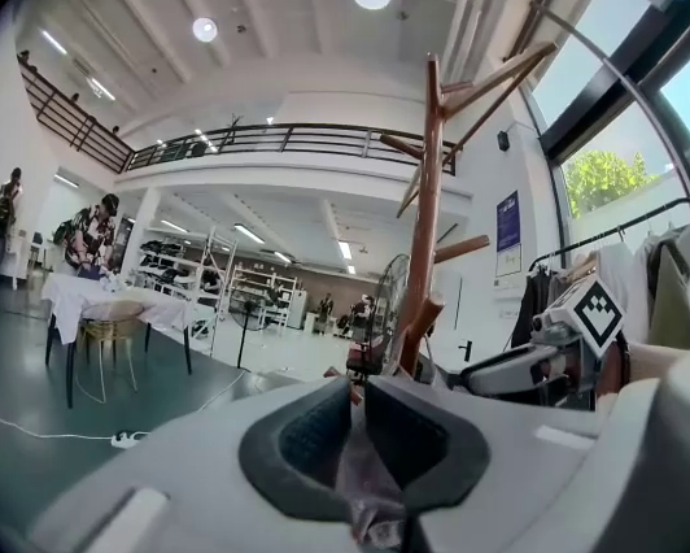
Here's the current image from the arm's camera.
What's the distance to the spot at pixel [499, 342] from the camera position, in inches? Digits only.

45.0

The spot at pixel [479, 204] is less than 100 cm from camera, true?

no

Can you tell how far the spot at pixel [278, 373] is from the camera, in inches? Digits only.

105.9

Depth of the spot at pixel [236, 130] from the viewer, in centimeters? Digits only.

289.0

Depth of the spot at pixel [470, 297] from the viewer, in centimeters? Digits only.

172.9

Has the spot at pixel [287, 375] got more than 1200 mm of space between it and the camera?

yes

